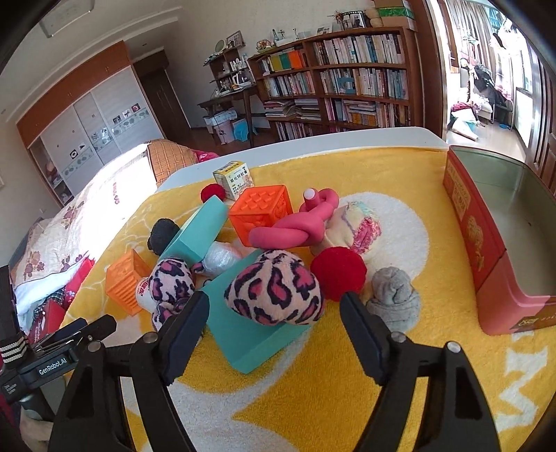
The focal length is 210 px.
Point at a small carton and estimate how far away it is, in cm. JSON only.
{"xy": [232, 177], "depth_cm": 32.7}
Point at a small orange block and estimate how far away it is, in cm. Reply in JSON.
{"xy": [260, 212], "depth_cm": 21.6}
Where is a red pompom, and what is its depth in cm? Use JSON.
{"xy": [338, 273], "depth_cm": 15.2}
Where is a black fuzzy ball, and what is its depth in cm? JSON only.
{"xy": [161, 235], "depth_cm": 26.7}
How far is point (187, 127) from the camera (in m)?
4.520
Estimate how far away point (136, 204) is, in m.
1.083
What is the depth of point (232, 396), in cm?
13.3
